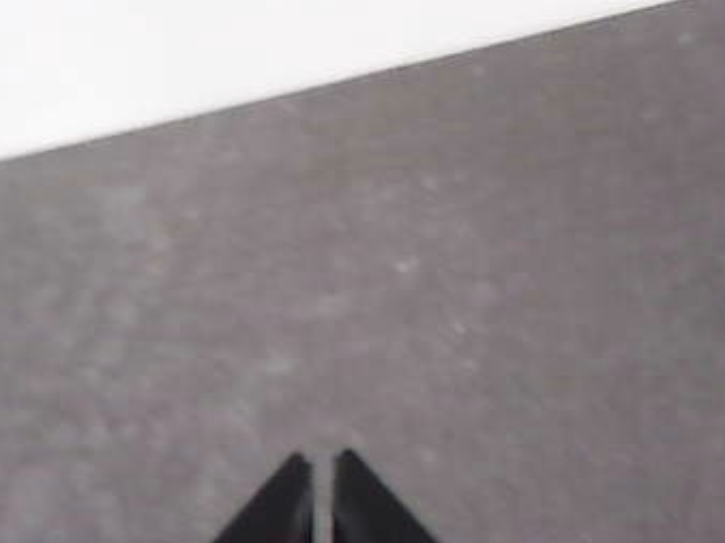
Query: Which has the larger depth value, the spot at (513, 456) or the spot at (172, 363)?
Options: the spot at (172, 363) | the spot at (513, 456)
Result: the spot at (172, 363)
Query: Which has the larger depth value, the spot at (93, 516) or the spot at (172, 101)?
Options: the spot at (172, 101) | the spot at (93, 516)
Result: the spot at (172, 101)
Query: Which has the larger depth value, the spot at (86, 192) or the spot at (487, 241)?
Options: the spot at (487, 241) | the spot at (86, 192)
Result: the spot at (86, 192)
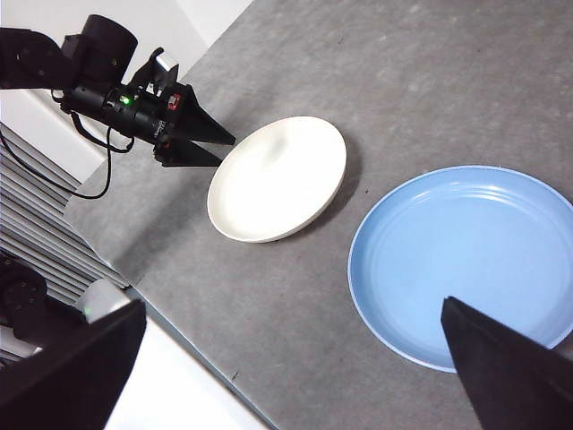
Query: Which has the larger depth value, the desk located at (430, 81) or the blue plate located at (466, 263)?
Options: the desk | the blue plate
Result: the desk
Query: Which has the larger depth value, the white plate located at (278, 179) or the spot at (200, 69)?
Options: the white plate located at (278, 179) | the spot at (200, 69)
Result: the spot at (200, 69)
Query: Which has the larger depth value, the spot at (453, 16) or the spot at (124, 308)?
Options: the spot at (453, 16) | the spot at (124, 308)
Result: the spot at (453, 16)
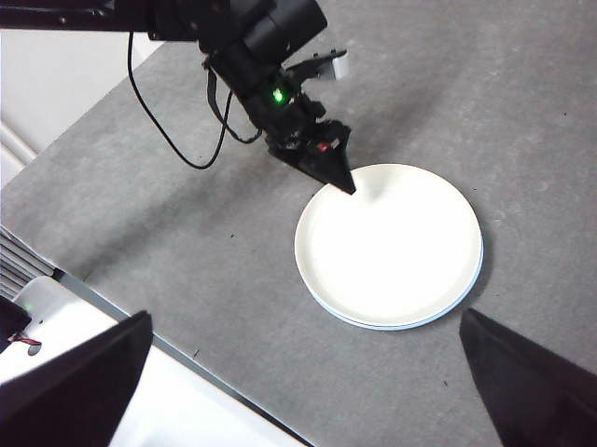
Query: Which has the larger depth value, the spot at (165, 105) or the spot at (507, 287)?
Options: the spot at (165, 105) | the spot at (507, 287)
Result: the spot at (165, 105)
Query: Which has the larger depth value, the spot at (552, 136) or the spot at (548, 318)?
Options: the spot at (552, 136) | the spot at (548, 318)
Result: the spot at (552, 136)
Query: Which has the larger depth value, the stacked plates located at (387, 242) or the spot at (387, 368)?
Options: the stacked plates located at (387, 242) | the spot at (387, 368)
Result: the stacked plates located at (387, 242)
